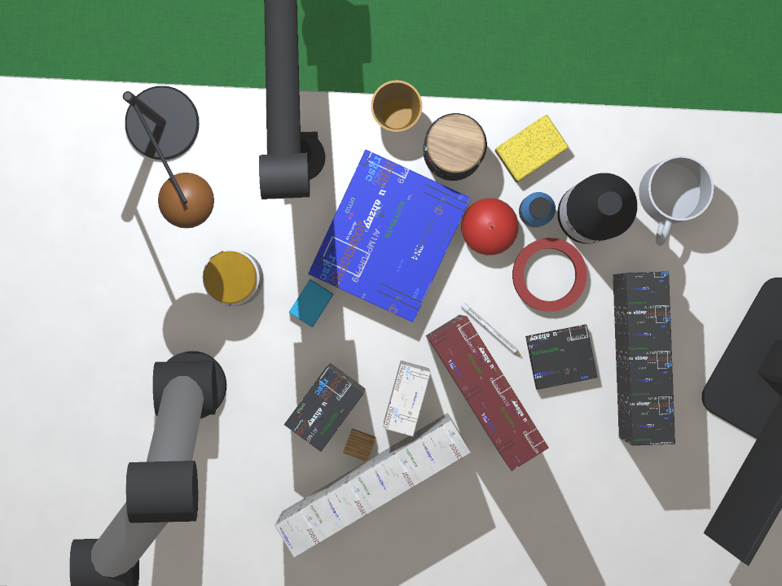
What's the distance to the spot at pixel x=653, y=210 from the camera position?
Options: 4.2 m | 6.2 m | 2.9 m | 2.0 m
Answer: 2.9 m
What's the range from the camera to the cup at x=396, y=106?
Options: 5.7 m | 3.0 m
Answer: 3.0 m
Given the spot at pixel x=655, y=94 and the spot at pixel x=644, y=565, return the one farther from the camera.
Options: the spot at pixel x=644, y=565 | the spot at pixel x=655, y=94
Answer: the spot at pixel x=655, y=94
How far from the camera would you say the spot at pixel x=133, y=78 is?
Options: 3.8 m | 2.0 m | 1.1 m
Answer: 3.8 m
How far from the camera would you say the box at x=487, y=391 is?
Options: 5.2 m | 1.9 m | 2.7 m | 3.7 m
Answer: 2.7 m
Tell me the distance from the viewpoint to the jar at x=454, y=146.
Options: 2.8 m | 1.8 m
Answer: 2.8 m
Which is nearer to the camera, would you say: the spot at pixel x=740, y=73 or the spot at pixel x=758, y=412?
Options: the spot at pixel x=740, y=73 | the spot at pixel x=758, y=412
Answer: the spot at pixel x=758, y=412
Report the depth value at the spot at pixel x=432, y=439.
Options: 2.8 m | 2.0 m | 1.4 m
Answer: 2.8 m
